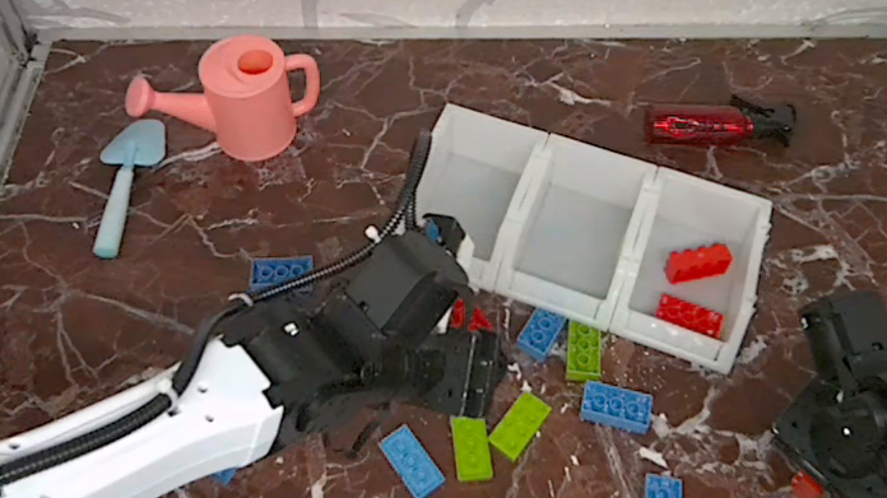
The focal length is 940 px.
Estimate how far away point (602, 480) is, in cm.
86.9
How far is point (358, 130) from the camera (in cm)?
113.4
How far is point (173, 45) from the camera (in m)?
1.233
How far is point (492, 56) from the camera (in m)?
1.211
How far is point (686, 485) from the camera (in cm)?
84.6
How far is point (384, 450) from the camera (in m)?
0.876
